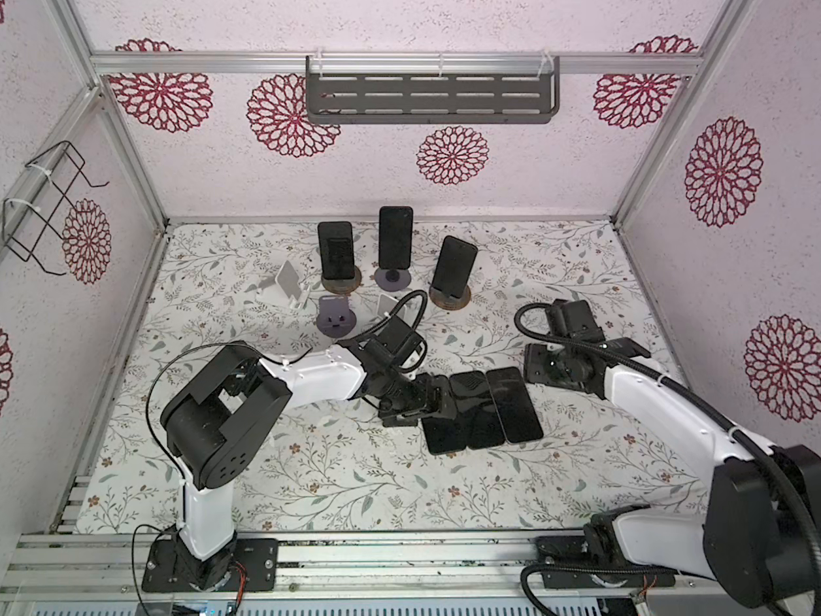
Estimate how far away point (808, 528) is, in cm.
38.2
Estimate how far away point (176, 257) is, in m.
1.16
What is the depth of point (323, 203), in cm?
124.9
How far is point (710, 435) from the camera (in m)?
0.48
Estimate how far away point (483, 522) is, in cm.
79.9
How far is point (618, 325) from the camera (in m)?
1.04
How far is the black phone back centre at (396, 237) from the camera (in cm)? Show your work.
Edges: (396, 205), (396, 269)
True size ~ 14.2 cm
Size in the image = 269 - 205 = 64 px
Focal length ~ 490 px
Distance from the camera = focal length * true size / size in the image = 490 * 14.2 / 64 = 108.7 cm
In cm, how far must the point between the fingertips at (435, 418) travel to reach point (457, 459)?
7.9
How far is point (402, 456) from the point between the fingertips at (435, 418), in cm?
8.8
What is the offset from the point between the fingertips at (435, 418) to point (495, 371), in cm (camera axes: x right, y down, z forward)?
13.4, -6.6, 9.4
